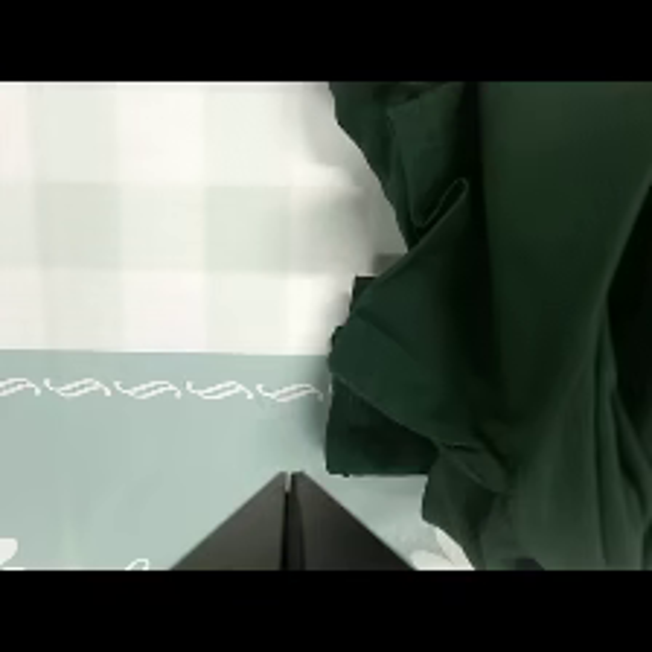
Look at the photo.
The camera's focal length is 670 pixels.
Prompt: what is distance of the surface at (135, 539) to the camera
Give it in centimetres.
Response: 36.4 centimetres

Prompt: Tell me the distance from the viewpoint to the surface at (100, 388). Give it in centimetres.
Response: 34.1 centimetres

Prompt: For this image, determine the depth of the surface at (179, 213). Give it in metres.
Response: 0.317 metres

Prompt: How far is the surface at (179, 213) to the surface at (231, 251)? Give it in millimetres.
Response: 30 millimetres

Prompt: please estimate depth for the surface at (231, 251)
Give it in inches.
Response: 12.6 inches

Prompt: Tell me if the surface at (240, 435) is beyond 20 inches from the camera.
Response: no

